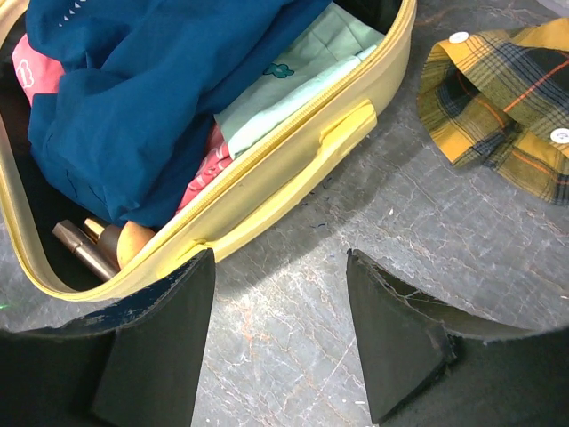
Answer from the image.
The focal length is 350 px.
1. am i left of the blue garment located at (153, 67)
Write 1 for yes and 0 for no.
0
2. Along the approach vector, what's the offset from the TCP to the blue garment located at (153, 67)? Answer in a sentence.
The blue garment located at (153, 67) is 13.3 cm ahead.
